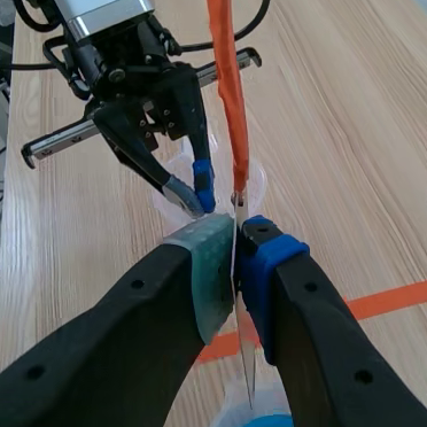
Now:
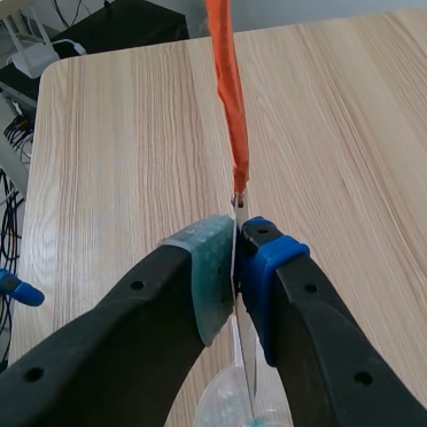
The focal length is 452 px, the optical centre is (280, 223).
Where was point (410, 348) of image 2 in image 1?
[329, 177]
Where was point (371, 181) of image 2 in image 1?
[303, 69]
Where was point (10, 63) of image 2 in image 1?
out of view
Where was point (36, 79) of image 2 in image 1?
[7, 27]
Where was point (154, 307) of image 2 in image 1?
on the gripper
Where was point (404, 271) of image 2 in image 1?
[327, 128]
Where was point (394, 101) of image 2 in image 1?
[326, 13]
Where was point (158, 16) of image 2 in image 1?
out of view
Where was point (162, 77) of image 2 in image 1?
out of view
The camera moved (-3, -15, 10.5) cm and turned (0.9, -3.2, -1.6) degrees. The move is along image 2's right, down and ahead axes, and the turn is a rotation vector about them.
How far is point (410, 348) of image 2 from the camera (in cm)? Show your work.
In image 1: (329, 177)
Lens distortion: small
With the camera's turn undone = (329, 177) rotated by (-0.9, 3.2, 1.6) degrees = (356, 186)
Disparity in y = 186 - 348 = -162 px
Pixels from centre = 186 - 223 = -37 px
Depth = (focal length * move down - pixels from centre * move ahead) / disparity = (452 * (-15) - (-37) * 10.5) / (-162) = (-6780 - (-388.5)) / (-162) = -6391.5 / (-162) = 39.5 cm
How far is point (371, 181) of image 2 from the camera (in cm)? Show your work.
In image 1: (303, 69)
Lens distortion: small
With the camera's turn undone = (303, 69) rotated by (-0.9, 3.2, 1.6) degrees = (332, 77)
Disparity in y = 77 - 181 = -104 px
Pixels from centre = 77 - 223 = -146 px
Depth = (focal length * move down - pixels from centre * move ahead) / disparity = (452 * (-15) - (-146) * 10.5) / (-104) = (-6780 - (-1533)) / (-104) = -5247 / (-104) = 50.5 cm
